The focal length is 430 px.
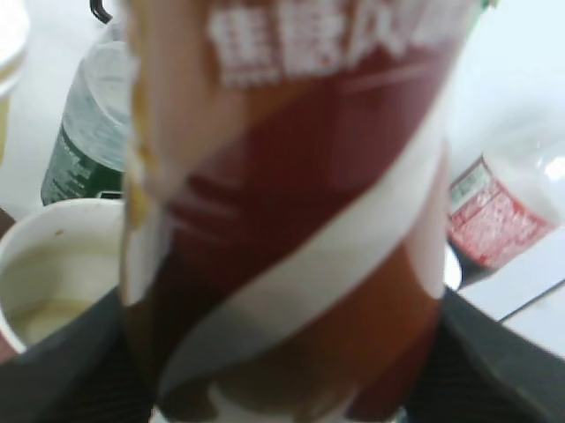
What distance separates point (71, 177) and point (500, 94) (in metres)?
0.291

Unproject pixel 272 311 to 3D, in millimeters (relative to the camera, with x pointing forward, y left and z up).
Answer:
(63, 2, -17)

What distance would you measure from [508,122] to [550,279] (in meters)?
0.123

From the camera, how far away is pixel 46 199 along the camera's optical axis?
23.2 centimetres

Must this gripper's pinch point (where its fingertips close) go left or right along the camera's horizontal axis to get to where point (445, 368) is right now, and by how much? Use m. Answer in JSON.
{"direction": "right", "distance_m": 0.031}

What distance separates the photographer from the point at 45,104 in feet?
0.984

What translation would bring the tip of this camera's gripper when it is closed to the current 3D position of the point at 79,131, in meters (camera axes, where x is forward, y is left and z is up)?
(0.068, 0.087, 0.053)

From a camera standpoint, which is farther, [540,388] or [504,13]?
[504,13]

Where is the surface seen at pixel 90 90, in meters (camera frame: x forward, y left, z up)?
(0.182, 0.081, 0.044)

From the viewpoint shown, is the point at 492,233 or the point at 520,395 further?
the point at 492,233

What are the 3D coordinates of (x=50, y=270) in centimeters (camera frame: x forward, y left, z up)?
(17.4, 9.3, -3.0)

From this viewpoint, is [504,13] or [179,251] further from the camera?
[504,13]

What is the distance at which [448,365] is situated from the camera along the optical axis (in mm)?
80

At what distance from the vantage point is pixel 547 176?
0.246m

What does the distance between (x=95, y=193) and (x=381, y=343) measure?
16.9 cm

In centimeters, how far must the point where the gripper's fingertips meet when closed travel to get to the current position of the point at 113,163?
10.9

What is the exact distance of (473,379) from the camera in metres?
0.070

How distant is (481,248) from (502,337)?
195mm

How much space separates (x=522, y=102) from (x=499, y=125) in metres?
0.022

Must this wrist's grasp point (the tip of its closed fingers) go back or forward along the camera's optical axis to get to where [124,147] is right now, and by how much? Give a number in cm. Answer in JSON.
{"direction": "forward", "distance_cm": 6.6}

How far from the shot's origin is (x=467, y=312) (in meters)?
0.087

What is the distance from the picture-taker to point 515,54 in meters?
0.308

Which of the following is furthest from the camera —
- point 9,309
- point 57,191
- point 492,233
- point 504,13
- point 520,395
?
point 504,13

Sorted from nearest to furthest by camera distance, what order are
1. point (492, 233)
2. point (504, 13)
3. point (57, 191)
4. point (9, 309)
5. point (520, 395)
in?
point (520, 395) < point (9, 309) < point (57, 191) < point (492, 233) < point (504, 13)

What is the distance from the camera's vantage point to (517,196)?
0.247 meters

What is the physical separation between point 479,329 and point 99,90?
0.167 metres

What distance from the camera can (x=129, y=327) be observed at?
82mm
